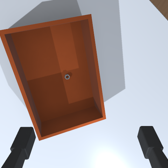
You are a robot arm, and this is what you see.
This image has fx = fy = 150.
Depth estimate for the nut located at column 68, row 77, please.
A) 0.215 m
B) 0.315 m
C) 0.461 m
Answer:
B) 0.315 m
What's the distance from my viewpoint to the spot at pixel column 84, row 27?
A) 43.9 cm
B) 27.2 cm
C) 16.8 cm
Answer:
B) 27.2 cm
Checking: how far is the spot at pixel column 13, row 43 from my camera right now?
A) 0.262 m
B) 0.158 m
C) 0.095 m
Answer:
A) 0.262 m
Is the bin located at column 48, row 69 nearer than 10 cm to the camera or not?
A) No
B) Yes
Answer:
A) No
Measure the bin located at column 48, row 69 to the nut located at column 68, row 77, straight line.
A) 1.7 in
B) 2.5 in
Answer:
A) 1.7 in
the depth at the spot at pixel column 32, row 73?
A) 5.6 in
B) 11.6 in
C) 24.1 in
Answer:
B) 11.6 in
